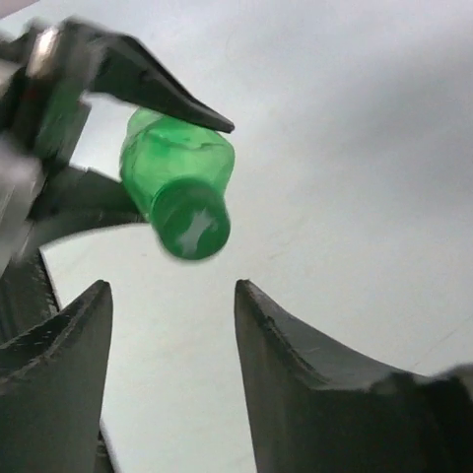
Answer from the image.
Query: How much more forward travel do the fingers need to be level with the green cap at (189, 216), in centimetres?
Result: 2.9 centimetres.
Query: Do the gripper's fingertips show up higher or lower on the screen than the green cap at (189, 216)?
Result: Lower.
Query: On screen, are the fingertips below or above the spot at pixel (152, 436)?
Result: Above.
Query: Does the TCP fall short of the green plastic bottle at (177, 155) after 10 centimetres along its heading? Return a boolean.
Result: False
